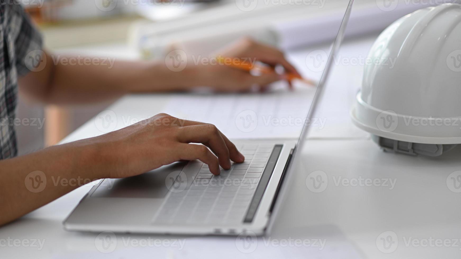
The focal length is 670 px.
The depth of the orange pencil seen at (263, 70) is 0.961m.
